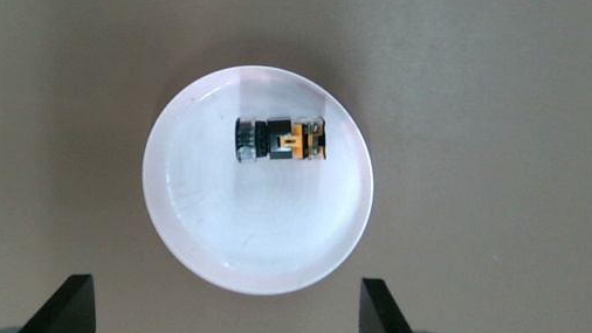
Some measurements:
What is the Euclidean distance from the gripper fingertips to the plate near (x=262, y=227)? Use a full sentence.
Distance from the claw tips to the plate is estimated at 8.5 inches.
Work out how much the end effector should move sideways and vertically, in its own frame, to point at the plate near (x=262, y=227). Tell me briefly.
You'd move 0.5 inches to the right and 2.0 inches down.
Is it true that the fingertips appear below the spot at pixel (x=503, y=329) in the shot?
No.
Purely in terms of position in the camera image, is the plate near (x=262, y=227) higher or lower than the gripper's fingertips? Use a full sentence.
In the camera image, the plate near (x=262, y=227) appears higher than the gripper's fingertips.
